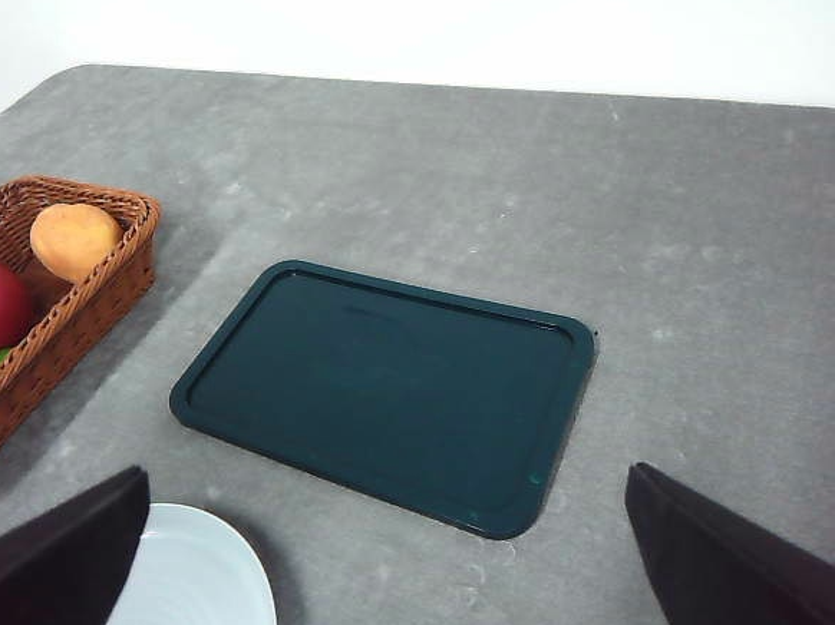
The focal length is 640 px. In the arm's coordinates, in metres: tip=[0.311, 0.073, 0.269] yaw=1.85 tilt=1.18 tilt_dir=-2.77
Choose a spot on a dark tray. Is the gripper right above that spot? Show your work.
Dark tray: pixel (390, 392)
Spot straight below the gripper: below the image
Gap right in the image ≈ -0.047 m
Gap up in the image ≈ 0.212 m
Image right, in the arm's axes = (cos(yaw), sin(yaw)) = (cos(1.85), sin(1.85)) = (-0.276, 0.961)
Image up, in the arm's axes = (-sin(yaw), cos(yaw)) = (-0.961, -0.276)
Move = gap right × image right + gap up × image up = -0.047 × (-0.276, 0.961) + 0.212 × (-0.961, -0.276) = (-0.191, -0.104) m
Goal = tip + move = (0.311, 0.073) + (-0.191, -0.104) = (0.120, -0.031) m
Length of the move = √((-0.191)² + (-0.104)²) = 0.217 m
Lined up (within 0.02 m)? 0.217 ≥ 0.02, so no
